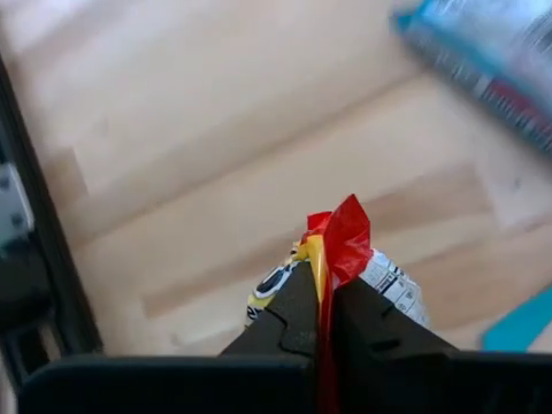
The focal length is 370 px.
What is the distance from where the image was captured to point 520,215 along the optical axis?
0.212 m

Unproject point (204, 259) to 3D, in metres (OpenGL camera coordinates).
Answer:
(-0.051, -0.037, -0.266)

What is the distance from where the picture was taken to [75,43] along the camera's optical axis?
0.289m

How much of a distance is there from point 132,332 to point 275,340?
0.259 m

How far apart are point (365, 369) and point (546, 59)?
0.596 feet

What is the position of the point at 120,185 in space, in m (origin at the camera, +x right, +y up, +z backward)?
(-0.118, 0.016, -0.283)

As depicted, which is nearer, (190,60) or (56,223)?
(190,60)

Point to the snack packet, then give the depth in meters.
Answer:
[351,270], 0.094 meters

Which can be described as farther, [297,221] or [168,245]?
[168,245]

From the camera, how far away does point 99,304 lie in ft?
0.956

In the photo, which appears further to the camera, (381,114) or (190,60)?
(190,60)

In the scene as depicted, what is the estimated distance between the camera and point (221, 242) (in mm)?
262

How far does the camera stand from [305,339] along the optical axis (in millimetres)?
63

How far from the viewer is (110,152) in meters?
0.284

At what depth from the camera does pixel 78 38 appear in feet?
0.943

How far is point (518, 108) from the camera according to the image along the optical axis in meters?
0.186

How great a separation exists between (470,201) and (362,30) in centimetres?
12.4

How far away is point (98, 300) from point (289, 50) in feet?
0.772
